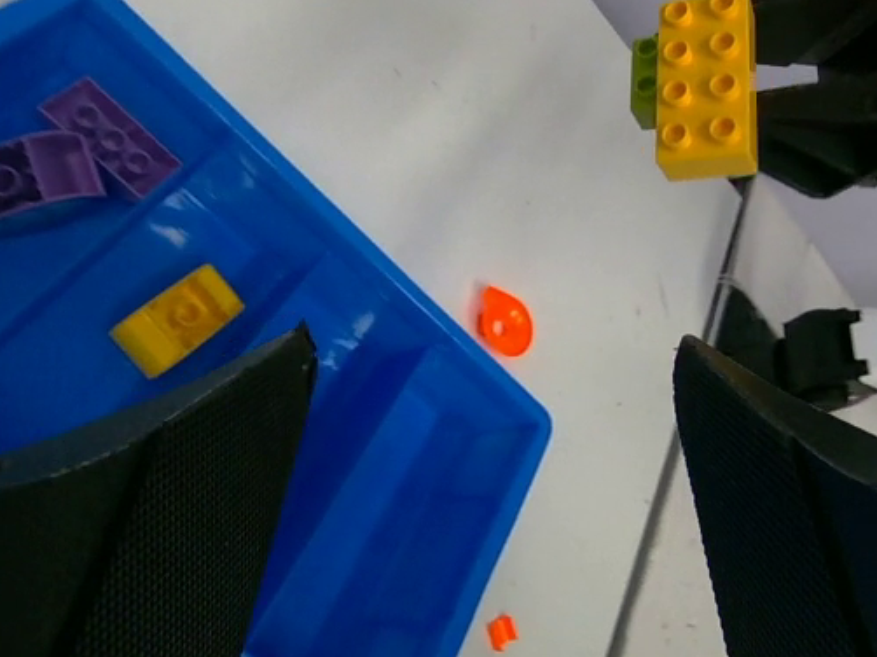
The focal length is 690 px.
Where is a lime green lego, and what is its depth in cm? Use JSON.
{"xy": [645, 49], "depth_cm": 26.3}
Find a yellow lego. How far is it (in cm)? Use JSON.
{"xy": [163, 332], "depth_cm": 34.6}
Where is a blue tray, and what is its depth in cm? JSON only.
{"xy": [423, 446], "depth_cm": 45.6}
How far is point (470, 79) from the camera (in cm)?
58.2
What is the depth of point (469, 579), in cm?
36.2
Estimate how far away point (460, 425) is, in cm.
47.0
